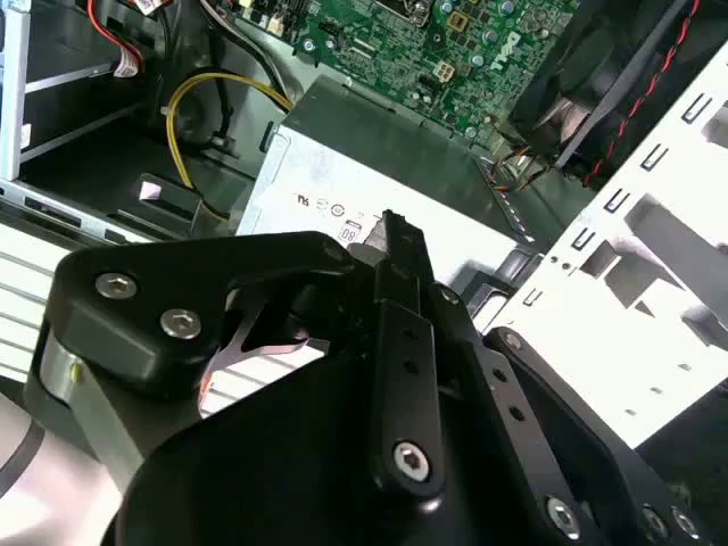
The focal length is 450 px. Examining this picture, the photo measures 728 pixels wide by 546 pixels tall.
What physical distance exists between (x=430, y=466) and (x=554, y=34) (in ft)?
1.057

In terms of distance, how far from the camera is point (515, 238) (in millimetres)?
229

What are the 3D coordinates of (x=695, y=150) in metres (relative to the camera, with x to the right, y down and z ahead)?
(0.258, -0.092, 0.345)

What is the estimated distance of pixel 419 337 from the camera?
9.6 cm

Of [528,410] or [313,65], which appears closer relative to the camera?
[528,410]

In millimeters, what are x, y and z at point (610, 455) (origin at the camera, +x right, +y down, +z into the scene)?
(50, 37, 89)

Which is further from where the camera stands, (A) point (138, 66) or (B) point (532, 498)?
(A) point (138, 66)

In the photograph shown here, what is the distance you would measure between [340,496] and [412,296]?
0.194 feet

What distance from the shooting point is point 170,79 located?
33.4 cm

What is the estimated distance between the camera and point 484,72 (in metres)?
0.315

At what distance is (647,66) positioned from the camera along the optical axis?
179mm

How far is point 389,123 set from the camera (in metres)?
0.304

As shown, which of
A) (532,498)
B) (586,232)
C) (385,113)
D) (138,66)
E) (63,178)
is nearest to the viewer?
(532,498)

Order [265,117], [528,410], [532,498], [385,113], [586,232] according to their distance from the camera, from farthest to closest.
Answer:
[265,117] → [385,113] → [586,232] → [528,410] → [532,498]

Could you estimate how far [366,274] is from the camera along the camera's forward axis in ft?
0.409

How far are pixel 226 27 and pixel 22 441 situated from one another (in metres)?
0.391

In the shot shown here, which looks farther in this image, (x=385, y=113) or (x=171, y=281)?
(x=385, y=113)

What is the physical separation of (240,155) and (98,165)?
0.112m

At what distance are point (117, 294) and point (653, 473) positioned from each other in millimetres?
109

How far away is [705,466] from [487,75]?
7.265ft

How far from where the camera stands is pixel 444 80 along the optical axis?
31.3cm

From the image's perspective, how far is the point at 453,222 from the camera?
0.221 meters

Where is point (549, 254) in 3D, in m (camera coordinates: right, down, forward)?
(0.089, -0.007, 0.213)
